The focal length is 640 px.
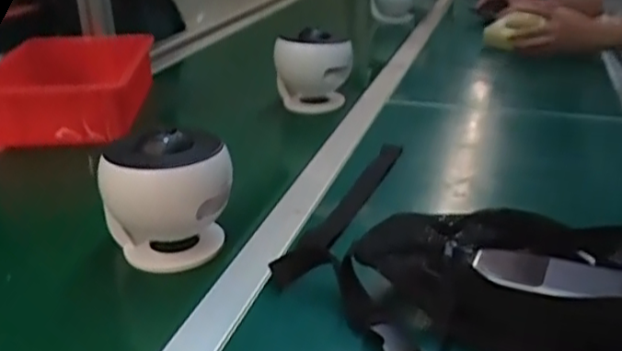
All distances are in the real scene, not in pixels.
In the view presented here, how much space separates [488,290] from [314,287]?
147 mm

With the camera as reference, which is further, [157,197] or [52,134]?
[52,134]

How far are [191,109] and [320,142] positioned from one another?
390 millimetres

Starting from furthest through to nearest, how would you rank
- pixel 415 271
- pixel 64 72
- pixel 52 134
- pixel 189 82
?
pixel 189 82 > pixel 64 72 > pixel 52 134 > pixel 415 271

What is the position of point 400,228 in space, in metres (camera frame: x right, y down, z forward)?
(0.073, 0.043, 0.521)

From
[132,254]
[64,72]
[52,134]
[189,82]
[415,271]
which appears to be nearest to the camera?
[415,271]

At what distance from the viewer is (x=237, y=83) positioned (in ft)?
3.790

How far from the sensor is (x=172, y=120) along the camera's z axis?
53.69 inches

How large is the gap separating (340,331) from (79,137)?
544 mm

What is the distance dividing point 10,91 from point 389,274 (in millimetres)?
593

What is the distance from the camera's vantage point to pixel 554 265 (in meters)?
0.462

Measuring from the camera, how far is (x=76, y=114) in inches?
34.12

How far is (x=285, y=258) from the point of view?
55.2cm

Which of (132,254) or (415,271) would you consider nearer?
(415,271)

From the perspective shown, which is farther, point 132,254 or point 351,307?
point 132,254

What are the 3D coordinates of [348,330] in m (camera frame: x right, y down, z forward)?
(0.029, 0.119, 0.493)

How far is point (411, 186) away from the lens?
771 mm

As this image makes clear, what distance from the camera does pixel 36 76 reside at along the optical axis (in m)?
1.054

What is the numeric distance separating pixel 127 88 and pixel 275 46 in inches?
10.13

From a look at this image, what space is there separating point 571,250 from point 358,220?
0.209 meters

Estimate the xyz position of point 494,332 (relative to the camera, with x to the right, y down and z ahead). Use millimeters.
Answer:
(130, 111, 452)

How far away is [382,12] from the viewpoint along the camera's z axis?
1982 millimetres

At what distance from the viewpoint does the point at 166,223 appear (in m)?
0.555
